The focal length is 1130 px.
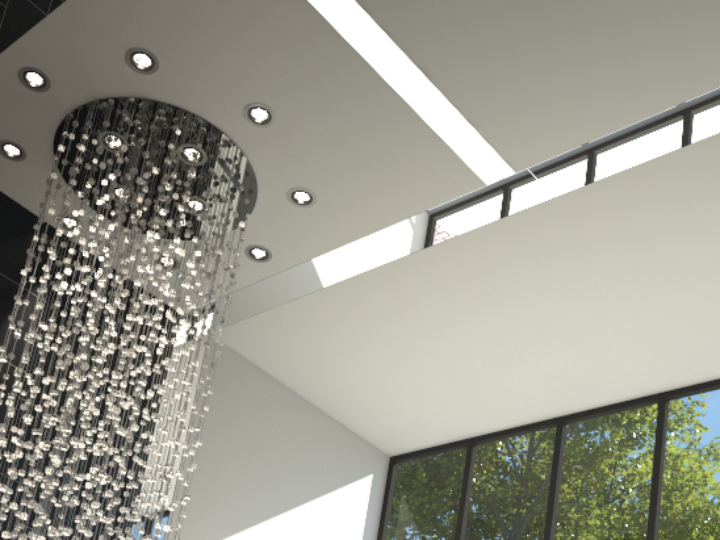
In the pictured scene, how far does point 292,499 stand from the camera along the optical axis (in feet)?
30.4

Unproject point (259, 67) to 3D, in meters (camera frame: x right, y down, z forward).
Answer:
(-0.56, -1.05, 6.77)

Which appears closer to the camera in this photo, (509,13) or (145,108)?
(509,13)

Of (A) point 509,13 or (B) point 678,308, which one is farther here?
(B) point 678,308

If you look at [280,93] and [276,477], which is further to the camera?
[276,477]

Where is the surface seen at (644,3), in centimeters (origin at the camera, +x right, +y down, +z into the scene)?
(133, -118, 610)

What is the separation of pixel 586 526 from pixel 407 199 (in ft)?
9.69

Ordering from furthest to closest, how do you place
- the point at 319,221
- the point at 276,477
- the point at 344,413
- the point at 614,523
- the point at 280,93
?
the point at 344,413 > the point at 276,477 > the point at 614,523 > the point at 319,221 > the point at 280,93

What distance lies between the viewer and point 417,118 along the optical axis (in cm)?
692

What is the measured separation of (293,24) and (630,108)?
182 cm

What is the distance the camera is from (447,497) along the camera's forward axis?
31.9 feet

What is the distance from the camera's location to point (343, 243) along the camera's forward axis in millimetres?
7932

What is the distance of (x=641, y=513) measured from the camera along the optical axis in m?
8.38

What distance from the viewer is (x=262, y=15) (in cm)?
647

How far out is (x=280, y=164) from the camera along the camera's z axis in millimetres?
7385

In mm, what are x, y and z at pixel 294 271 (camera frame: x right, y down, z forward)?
(-452, 15, 8261)

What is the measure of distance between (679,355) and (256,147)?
338cm

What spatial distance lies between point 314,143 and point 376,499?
3.98 metres

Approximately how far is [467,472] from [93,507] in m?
4.53

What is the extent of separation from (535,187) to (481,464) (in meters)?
3.18

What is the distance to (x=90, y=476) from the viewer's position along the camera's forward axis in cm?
650

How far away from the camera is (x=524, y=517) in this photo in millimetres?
9061

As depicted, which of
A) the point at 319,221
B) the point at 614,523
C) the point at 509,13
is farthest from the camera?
the point at 614,523
